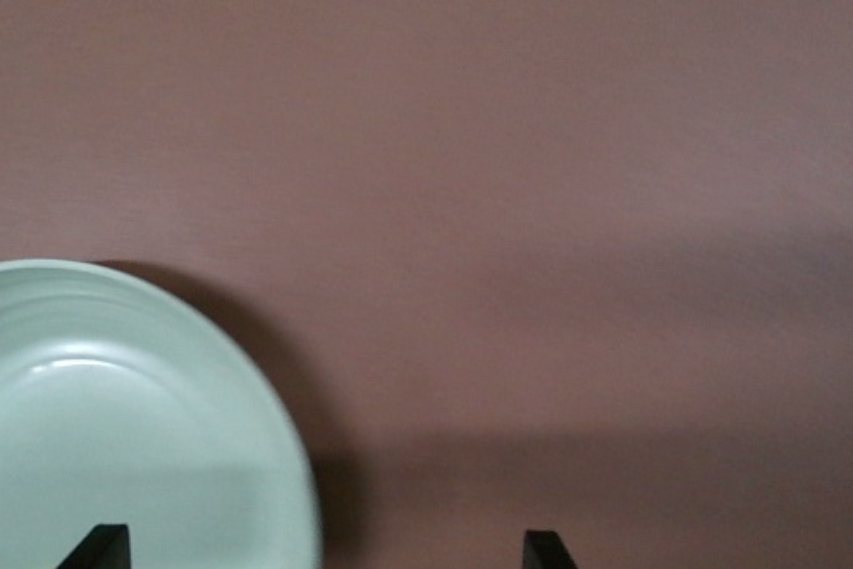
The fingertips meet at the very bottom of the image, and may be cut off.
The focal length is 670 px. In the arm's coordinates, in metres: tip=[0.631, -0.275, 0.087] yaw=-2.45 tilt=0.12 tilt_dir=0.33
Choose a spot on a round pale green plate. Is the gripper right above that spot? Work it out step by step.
Round pale green plate: pixel (21, 427)
Where the gripper would land: (370, 462)
Offset right in the image: about -0.141 m
Offset up in the image: about 0.013 m
Image right, in the arm's axes = (cos(yaw), sin(yaw)) = (cos(-2.45), sin(-2.45)) = (-0.770, -0.638)
Image up, in the arm's axes = (-sin(yaw), cos(yaw)) = (0.638, -0.770)
Move = offset right * image right + offset up * image up = -0.141 * (-0.770, -0.638) + 0.013 * (0.638, -0.770) = (0.117, 0.080) m
Goal = tip + move = (0.631, -0.275) + (0.117, 0.080) = (0.748, -0.195) m
Length of the move = sqrt(0.117^2 + 0.080^2) = 0.142 m
Lined up (within 0.02 m)? 0.142 >= 0.02, so no
